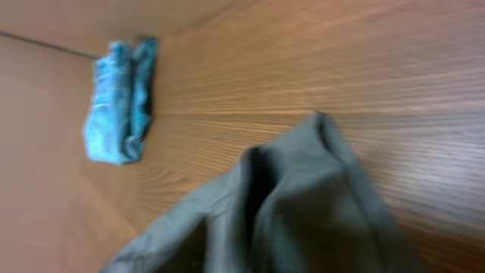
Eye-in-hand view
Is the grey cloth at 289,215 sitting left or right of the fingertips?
right
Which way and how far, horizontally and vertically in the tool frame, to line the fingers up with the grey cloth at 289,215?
right 3.7 centimetres, down 6.3 centimetres
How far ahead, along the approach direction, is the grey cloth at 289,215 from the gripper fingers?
7.5 centimetres
